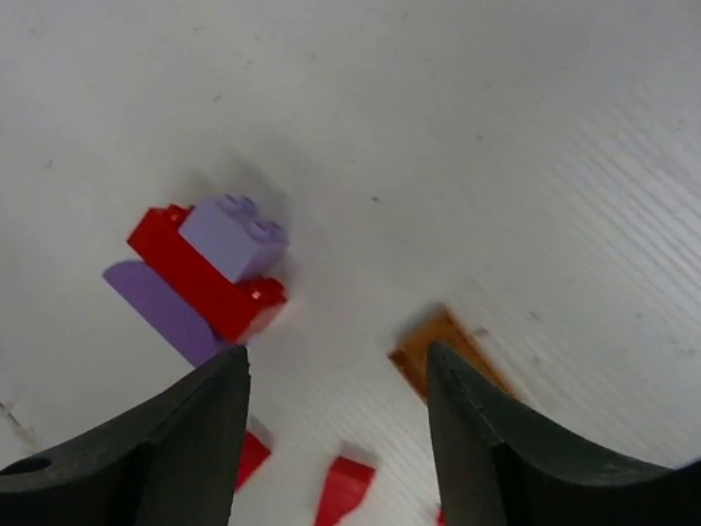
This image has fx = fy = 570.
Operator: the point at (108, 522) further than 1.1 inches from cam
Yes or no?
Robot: Yes
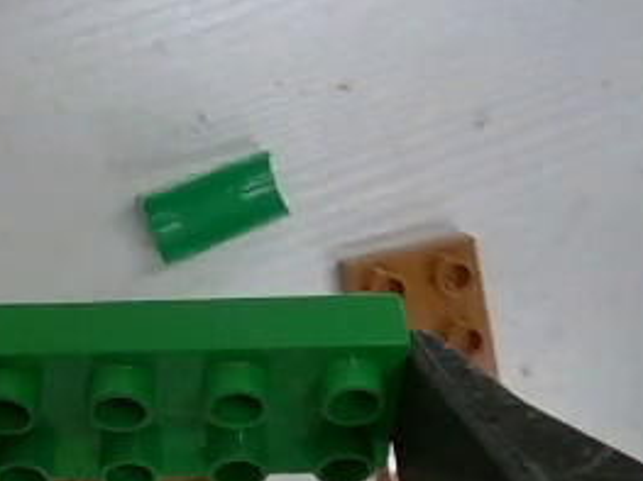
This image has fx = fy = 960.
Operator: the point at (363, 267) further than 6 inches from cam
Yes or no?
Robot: Yes
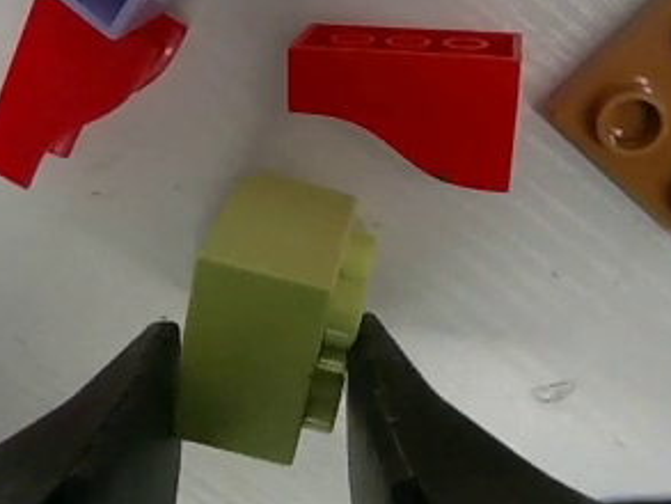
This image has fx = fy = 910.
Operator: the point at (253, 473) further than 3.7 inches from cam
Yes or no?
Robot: Yes
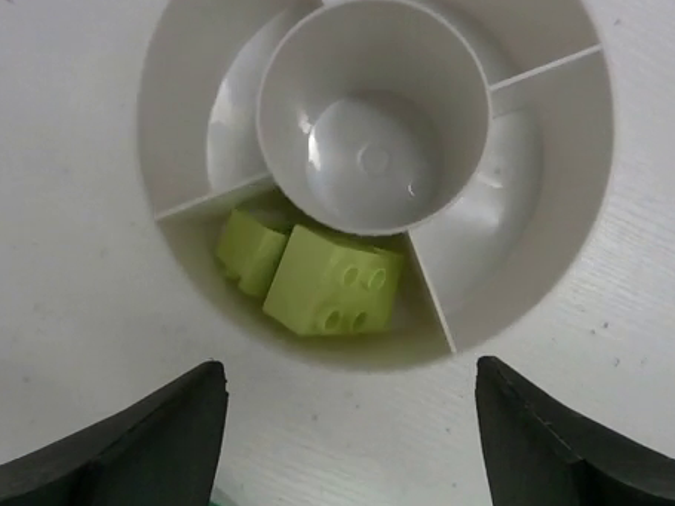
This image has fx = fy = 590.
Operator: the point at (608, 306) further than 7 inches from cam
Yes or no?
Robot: Yes
